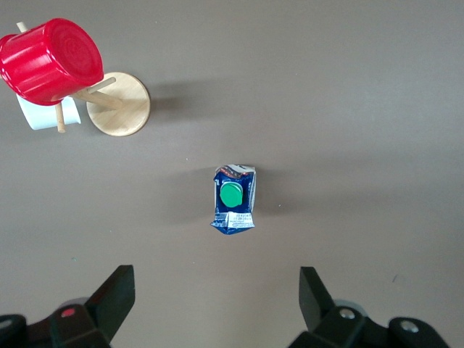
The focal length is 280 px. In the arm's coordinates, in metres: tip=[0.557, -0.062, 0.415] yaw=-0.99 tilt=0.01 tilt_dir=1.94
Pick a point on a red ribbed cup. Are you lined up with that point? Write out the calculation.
Red ribbed cup: at (51, 61)
Spot straight below the gripper: (229, 207)
Error right in the picture ~ -0.159 m
Error up in the picture ~ 0.166 m
Picture right, in the arm's axes = (cos(yaw), sin(yaw)) = (cos(-0.99), sin(-0.99)) = (0.549, -0.836)
Picture up, in the arm's axes = (-sin(yaw), cos(yaw)) = (0.836, 0.549)
Move = error right * picture right + error up * picture up = -0.159 * (0.549, -0.836) + 0.166 * (0.836, 0.549) = (0.051, 0.224) m
New position = tip + move = (0.557, -0.062) + (0.051, 0.224) = (0.608, 0.162) m
Length of the move = sqrt(0.051**2 + 0.224**2) = 0.230 m
Lined up (within 0.02 m)? 0.230 >= 0.02, so no
